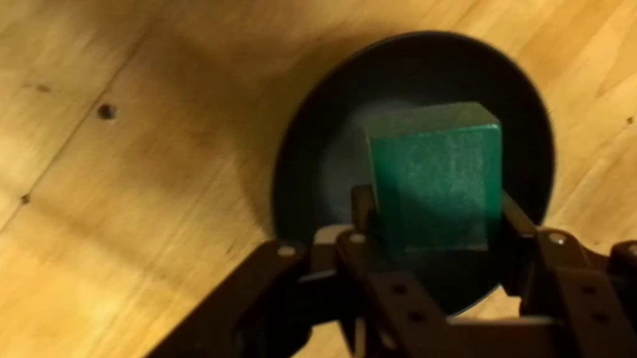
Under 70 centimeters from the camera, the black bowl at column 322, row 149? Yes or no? Yes
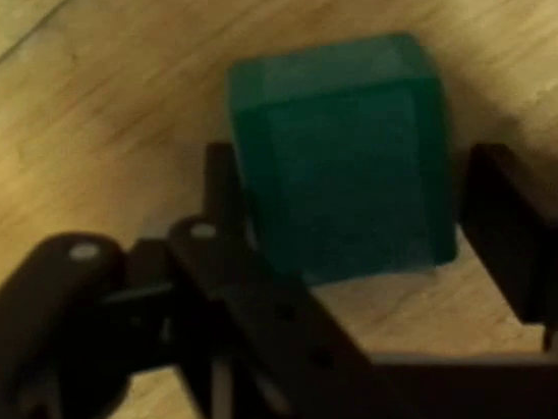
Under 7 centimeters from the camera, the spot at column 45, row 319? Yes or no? No
